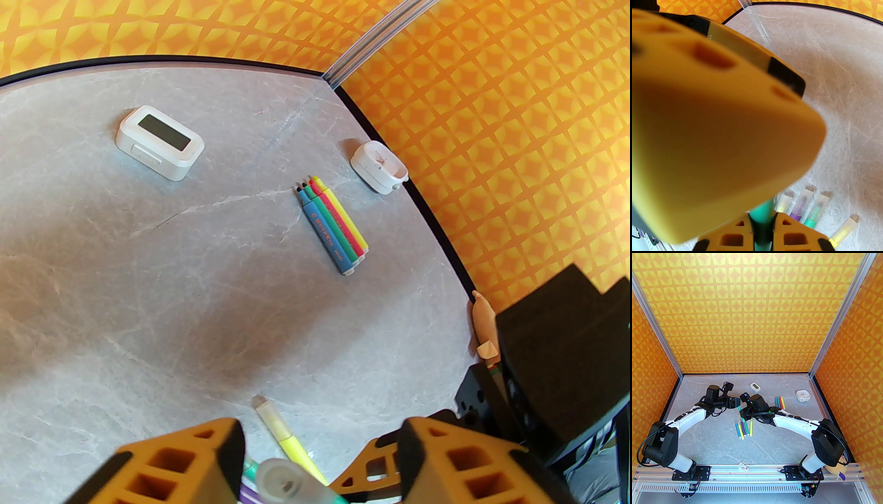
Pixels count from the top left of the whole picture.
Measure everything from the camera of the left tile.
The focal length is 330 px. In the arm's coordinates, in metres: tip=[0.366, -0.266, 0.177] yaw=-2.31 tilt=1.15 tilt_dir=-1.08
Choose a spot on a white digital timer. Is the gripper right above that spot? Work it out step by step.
White digital timer: at (160, 141)
Spot straight below the gripper: (164, 426)
Offset right in the image ≈ -0.064 m
Offset up in the image ≈ 0.238 m
Image right, in the arm's axes = (cos(yaw), sin(yaw)) = (cos(-2.31), sin(-2.31)) = (-0.674, -0.739)
Image up, in the arm's axes = (-sin(yaw), cos(yaw)) = (0.739, -0.674)
Move = offset right * image right + offset up * image up = -0.064 * (-0.674, -0.739) + 0.238 * (0.739, -0.674) = (0.219, -0.113) m
New position = tip + move = (0.366, -0.266) + (0.219, -0.113) = (0.585, -0.379) m
Length of the move = sqrt(0.219^2 + (-0.113)^2) = 0.246 m
Lined up (within 0.02 m)? 0.246 >= 0.02, so no
